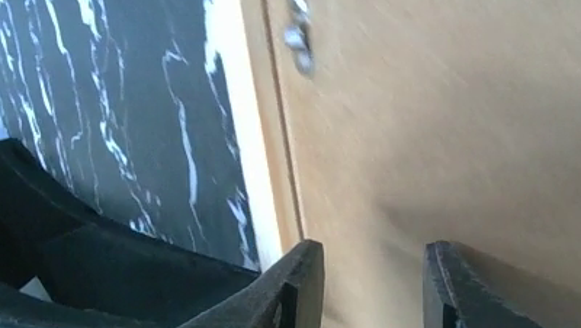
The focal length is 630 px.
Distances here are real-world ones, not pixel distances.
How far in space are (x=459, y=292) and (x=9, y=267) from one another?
0.191 meters

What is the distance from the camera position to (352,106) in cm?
16.2

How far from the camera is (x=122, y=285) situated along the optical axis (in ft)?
0.791

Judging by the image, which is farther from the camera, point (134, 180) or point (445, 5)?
point (134, 180)

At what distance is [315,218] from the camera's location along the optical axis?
19.0 centimetres

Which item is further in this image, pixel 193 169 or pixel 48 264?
pixel 193 169

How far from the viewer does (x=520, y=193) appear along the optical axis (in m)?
0.124

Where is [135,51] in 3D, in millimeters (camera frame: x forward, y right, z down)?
(295, -66, -50)

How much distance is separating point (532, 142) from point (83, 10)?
0.271 meters

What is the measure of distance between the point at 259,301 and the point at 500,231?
0.188 feet

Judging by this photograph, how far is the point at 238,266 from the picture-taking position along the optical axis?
0.252 metres

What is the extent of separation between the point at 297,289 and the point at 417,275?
2.05 inches

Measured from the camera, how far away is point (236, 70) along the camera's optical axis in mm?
194

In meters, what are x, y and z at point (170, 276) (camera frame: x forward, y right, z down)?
(0.237, -0.042, 0.041)

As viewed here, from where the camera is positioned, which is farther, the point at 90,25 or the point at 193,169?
the point at 90,25

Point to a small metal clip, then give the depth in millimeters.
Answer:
(298, 28), 171 millimeters

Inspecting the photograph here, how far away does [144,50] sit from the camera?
0.287 m

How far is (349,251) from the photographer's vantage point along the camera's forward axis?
18.1 centimetres
